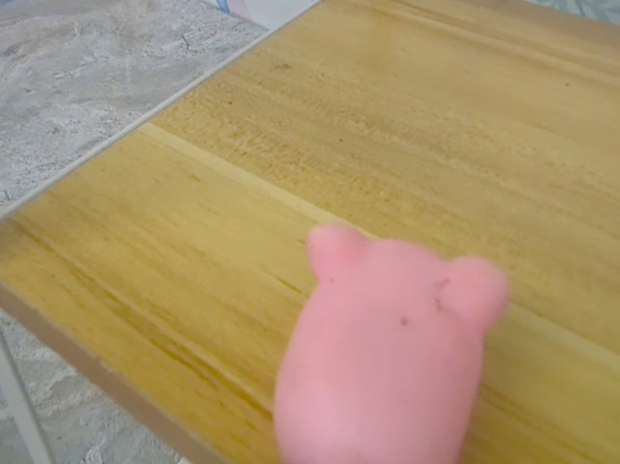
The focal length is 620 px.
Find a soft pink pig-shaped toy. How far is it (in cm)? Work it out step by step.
Pixel: (376, 386)
Edges: (287, 351), (475, 398)
Apparent size = √((475 − 287)² + (398 − 351)²) = 194 px
Physical size ≈ 2.8 cm
Distance = focal length × physical size / apparent size = 620 × 2.8 / 194 = 8.9 cm
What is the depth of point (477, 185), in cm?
15.7
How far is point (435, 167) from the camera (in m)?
0.16
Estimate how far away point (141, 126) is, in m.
0.18
